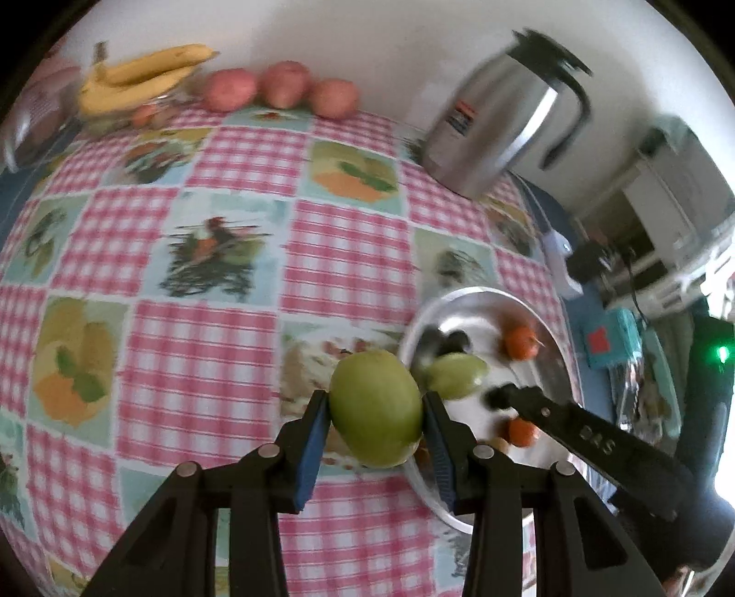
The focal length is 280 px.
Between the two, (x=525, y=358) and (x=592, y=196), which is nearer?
(x=525, y=358)

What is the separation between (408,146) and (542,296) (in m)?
0.291

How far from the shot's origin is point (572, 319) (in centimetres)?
35.5

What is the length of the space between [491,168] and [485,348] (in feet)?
0.781

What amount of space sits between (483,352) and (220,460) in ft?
0.804

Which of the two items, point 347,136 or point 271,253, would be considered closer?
point 271,253

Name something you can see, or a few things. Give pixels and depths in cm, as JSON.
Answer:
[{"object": "steel bowl", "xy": [555, 350], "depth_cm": 26.8}, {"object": "steel thermos jug", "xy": [500, 119], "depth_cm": 24.5}, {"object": "green apple", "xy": [376, 409], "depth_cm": 9.6}]

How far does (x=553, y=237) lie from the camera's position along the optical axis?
0.381 metres

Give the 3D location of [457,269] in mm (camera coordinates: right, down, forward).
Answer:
(91, -57, 290)

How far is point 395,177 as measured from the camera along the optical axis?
31.1 cm

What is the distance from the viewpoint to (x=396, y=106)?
0.363 meters

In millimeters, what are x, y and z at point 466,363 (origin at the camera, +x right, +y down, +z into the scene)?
(73, 32, 210)

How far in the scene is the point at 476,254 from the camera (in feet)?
1.024

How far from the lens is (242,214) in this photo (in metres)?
0.224

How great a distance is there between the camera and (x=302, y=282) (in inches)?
8.73

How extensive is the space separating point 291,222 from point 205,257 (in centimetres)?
8.4

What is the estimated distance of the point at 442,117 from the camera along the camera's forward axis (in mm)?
293

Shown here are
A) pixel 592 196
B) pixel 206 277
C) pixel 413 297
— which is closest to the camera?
pixel 206 277
